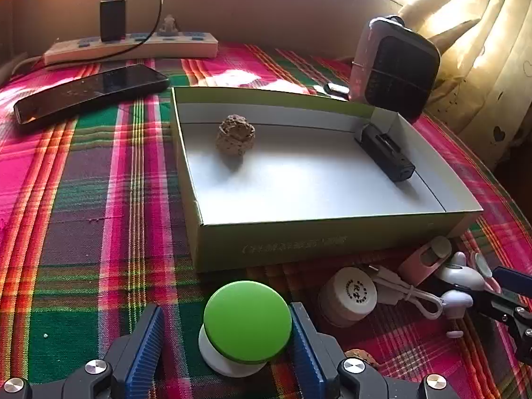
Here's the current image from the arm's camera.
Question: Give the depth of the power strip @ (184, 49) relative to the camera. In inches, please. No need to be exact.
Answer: 14 in

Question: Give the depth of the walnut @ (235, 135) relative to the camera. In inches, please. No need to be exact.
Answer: 7 in

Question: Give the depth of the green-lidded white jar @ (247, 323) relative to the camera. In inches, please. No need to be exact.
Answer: 4 in

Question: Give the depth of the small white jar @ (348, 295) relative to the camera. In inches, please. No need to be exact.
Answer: 5 in

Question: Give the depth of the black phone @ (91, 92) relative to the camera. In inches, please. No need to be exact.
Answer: 9 in

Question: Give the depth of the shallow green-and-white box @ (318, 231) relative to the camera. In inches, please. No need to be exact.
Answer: 5 in

